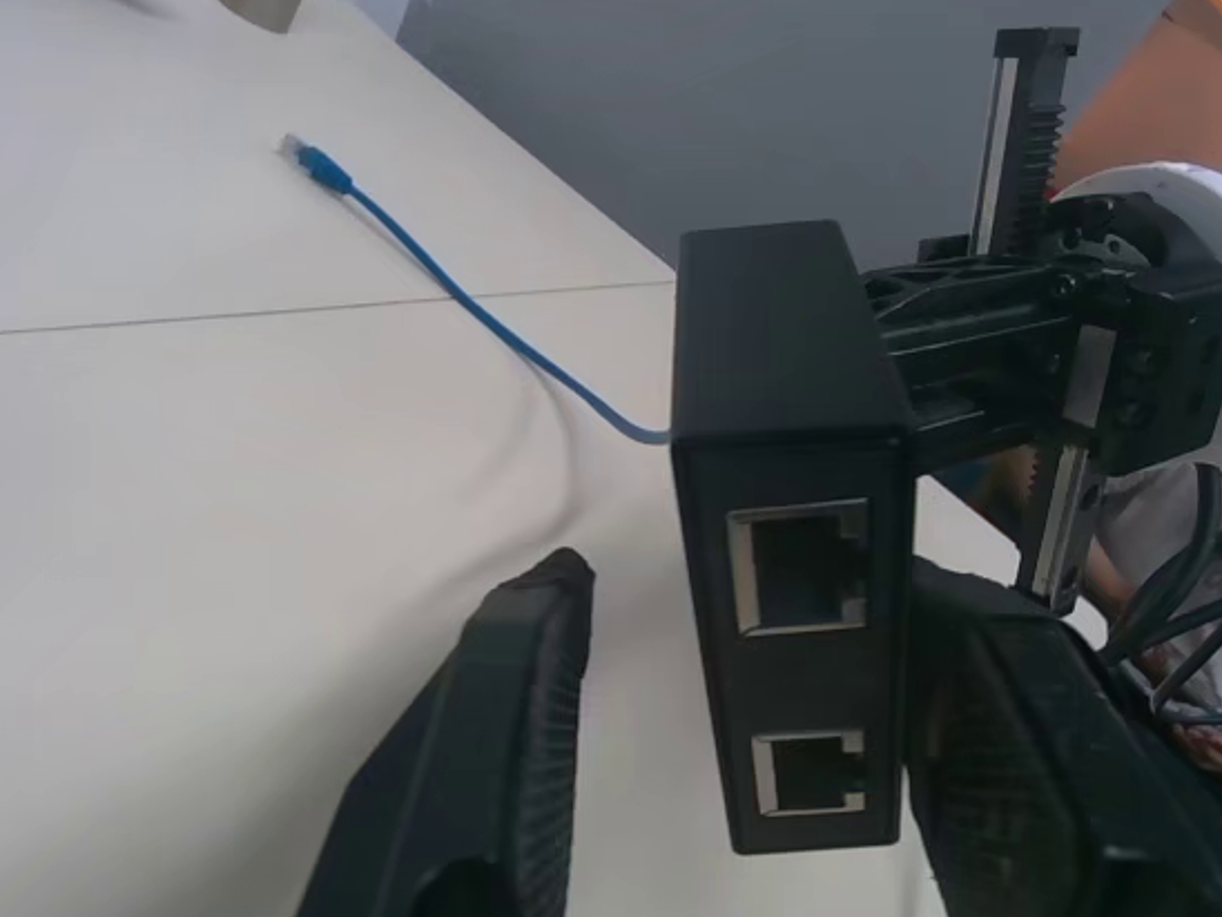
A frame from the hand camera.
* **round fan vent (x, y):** round fan vent not visible
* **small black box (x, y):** (788, 520)
